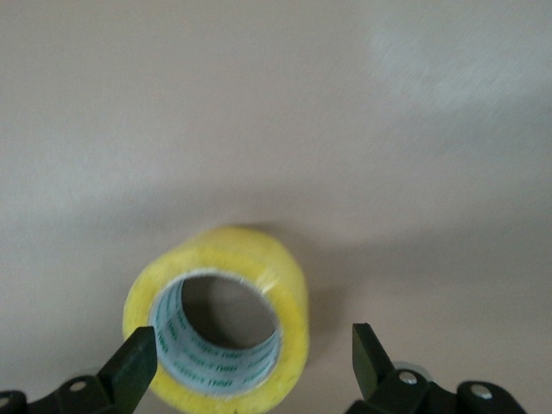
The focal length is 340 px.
* **the tape at (x=260, y=276) to pixel (x=108, y=97) straight line (inches):** 6.2
* **pixel (x=162, y=331) depth value (inches):** 8.3
* **nearer the camera, pixel (x=311, y=363) or the tape at (x=260, y=276):** tape at (x=260, y=276)
* **pixel (x=78, y=330) depth from viewpoint (inches):** 9.9
* **larger camera distance pixel (x=335, y=164) or pixel (x=78, y=348):** pixel (x=78, y=348)
